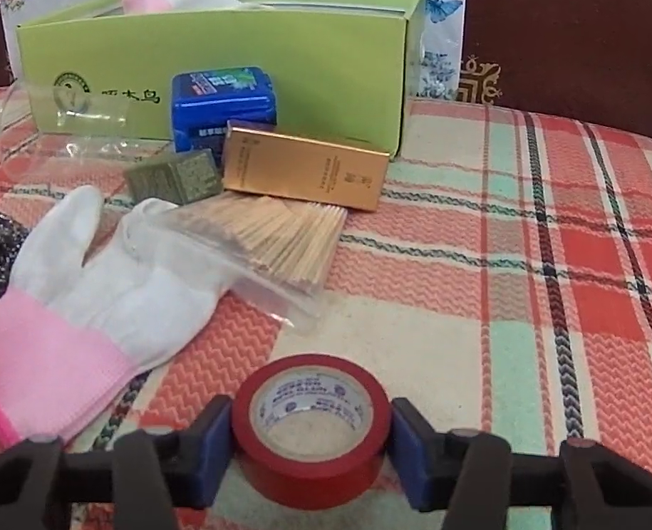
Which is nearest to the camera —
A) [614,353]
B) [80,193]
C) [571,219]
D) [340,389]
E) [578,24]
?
[340,389]

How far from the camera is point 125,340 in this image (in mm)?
182

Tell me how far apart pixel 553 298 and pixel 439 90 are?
0.882ft

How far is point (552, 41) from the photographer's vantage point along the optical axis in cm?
38.5

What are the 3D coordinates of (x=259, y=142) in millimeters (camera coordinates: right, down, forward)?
(-31, -58, 244)

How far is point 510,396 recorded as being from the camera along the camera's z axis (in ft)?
0.579

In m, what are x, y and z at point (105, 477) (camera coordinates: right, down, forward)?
(-0.039, 0.038, 0.083)

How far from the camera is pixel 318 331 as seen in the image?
20.1cm

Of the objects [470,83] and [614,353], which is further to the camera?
[470,83]

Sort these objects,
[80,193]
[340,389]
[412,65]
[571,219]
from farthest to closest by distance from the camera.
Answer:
1. [412,65]
2. [571,219]
3. [80,193]
4. [340,389]

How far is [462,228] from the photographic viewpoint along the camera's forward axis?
265 millimetres

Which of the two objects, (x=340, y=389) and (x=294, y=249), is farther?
(x=294, y=249)

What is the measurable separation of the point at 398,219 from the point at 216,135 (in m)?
0.103

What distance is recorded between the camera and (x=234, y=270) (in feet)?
0.672

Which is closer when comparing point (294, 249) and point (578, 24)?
point (294, 249)

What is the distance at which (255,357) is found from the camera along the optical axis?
0.188 metres

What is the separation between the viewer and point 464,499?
0.237ft

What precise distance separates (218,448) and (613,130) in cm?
40.2

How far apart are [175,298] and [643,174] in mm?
312

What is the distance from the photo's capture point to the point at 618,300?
22.0 centimetres

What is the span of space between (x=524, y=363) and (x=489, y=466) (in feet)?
0.387

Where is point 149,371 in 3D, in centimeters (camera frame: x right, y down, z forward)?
(-6.3, 3.8, 18.0)

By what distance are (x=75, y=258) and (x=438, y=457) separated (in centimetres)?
17.3
